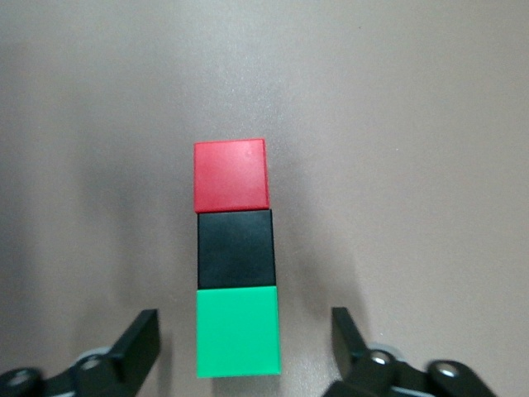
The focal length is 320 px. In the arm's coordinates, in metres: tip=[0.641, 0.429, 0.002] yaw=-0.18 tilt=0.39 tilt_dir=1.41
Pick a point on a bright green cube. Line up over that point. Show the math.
Bright green cube: at (237, 318)
Going straight down, the gripper lands at: (245, 316)
Error right in the image ≈ -0.001 m
Error up in the image ≈ 0.003 m
Image right, in the arm's axes = (cos(yaw), sin(yaw)) = (cos(-0.18), sin(-0.18)) = (0.984, -0.179)
Image up, in the arm's axes = (-sin(yaw), cos(yaw)) = (0.179, 0.984)
Move = error right * image right + error up * image up = -0.001 * (0.984, -0.179) + 0.003 * (0.179, 0.984) = (0.000, 0.003) m
New position = tip + move = (0.641, 0.429) + (0.000, 0.003) = (0.641, 0.432) m
Distance to move = sqrt(0.000^2 + 0.003^2) = 0.003 m
Lined up to begin with (within 0.02 m)? 0.003 < 0.02, so yes
